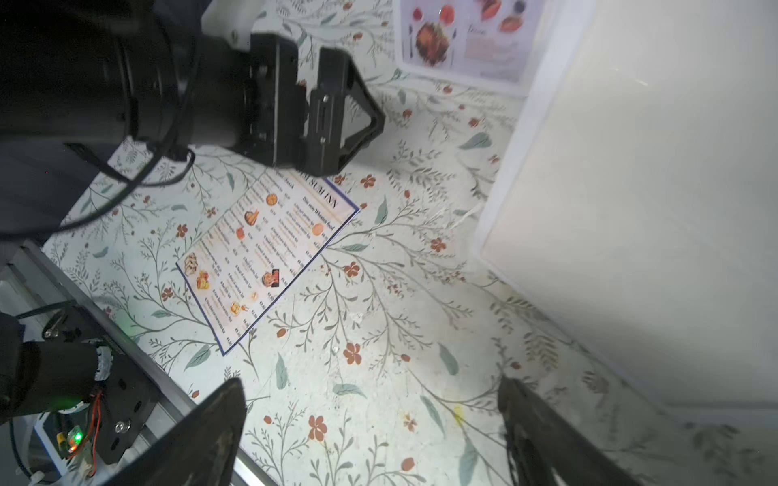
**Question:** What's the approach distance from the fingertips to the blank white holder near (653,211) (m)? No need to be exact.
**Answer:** approximately 0.05 m

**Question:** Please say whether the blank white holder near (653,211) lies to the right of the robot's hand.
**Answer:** yes

